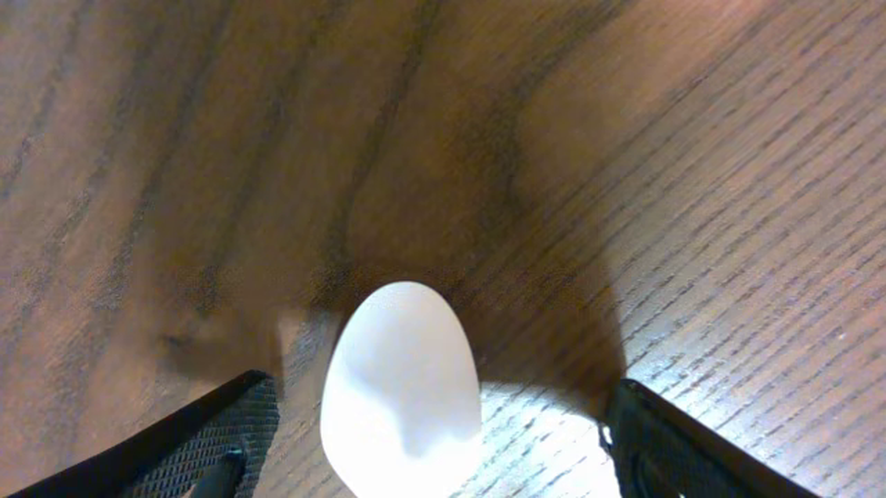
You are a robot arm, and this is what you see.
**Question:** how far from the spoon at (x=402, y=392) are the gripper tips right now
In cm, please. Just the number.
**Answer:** 0.9

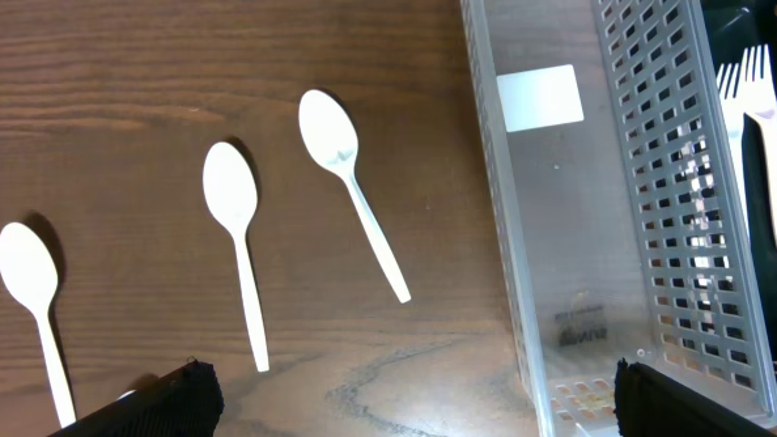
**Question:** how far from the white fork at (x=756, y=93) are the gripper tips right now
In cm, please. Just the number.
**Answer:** 36.5

